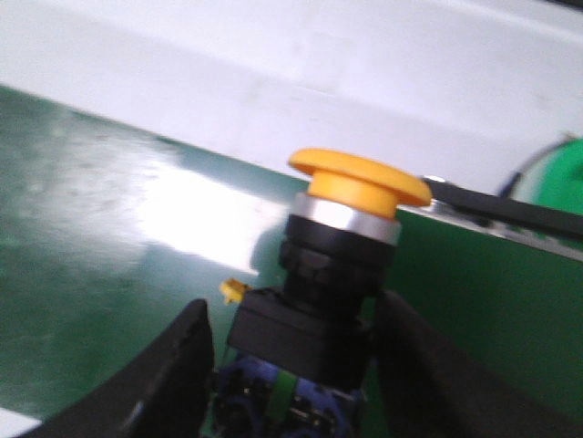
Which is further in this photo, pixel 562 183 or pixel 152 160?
pixel 562 183

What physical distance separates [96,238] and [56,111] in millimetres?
70

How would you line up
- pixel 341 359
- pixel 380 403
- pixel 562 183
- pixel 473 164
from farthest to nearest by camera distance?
1. pixel 473 164
2. pixel 562 183
3. pixel 380 403
4. pixel 341 359

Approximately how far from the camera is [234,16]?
318 mm

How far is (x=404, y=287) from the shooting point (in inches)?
8.92

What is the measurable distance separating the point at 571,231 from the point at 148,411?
23.4 centimetres

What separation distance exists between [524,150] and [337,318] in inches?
10.08

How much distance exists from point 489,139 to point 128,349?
0.845 ft

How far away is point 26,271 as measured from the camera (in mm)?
227

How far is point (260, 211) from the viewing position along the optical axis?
0.231 metres

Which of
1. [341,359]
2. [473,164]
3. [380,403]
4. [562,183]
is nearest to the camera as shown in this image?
[341,359]

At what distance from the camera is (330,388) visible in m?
0.096

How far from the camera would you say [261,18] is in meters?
0.318

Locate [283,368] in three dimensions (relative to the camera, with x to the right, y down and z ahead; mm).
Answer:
(-1, 34, 97)

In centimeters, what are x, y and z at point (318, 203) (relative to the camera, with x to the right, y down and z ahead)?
(0.7, -0.1, 10.5)

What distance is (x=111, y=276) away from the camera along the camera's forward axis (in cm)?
22.7

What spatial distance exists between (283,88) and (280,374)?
0.800ft

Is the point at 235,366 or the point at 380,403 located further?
the point at 380,403

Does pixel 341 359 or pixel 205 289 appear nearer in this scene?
pixel 341 359

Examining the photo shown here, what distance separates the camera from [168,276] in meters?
0.227

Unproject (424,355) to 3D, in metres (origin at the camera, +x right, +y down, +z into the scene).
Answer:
(0.025, 0.027, 0.082)

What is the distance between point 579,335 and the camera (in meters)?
0.225
